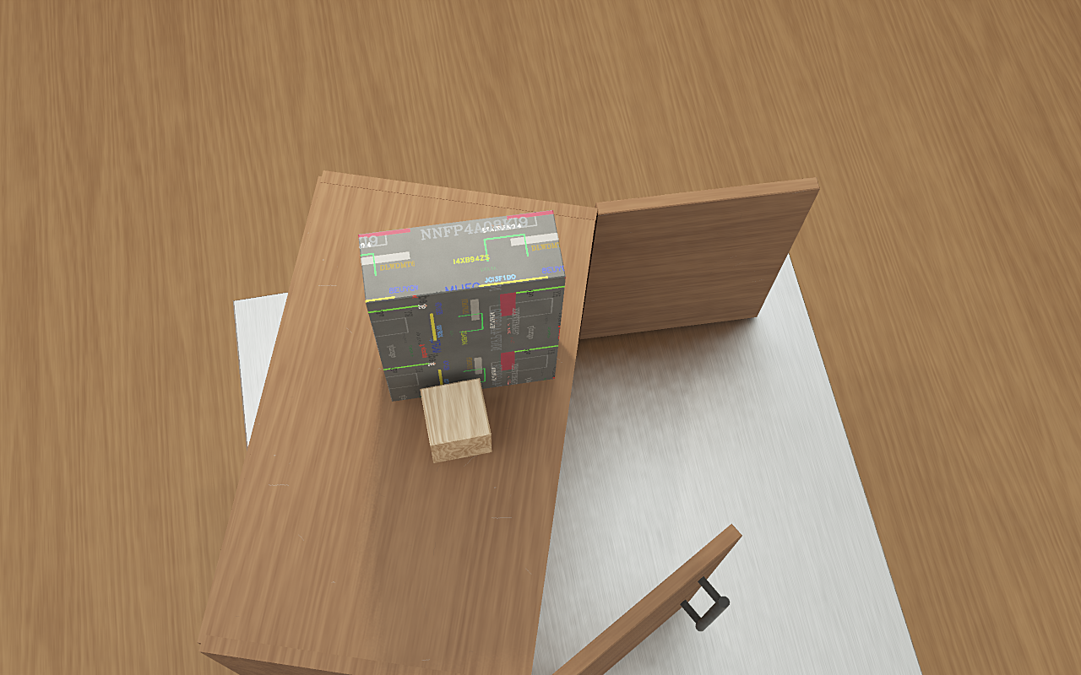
**How much distance separates the camera from the box located at [465, 301]? (Unit: centimeters) A rough figure will do.**
around 85 centimeters

**Find which of the spot at [681, 323] and the cube located at [456, 420] lies farther from the camera.**
the spot at [681, 323]

**Work out which of the spot at [692, 301] and the spot at [801, 261] is closer to the camera.**
the spot at [692, 301]

**camera to the spot at [187, 459] distance pls
(Unit: centimeters) A rough figure will do.**
around 211 centimeters

**Quick one: depth of the spot at [746, 16]? (Unit: centimeters) A rough figure will do.**
around 257 centimeters

